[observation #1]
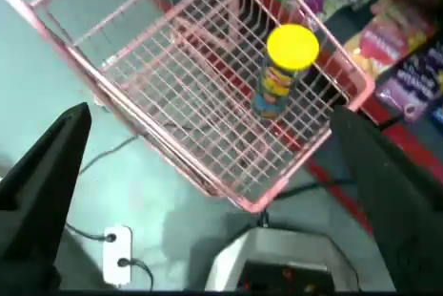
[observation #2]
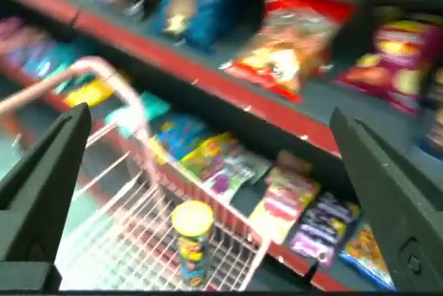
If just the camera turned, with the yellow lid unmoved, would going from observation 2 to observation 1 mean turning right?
no

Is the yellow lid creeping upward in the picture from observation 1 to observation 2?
no

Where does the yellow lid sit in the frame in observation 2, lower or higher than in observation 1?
lower

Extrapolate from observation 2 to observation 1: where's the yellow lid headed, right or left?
right

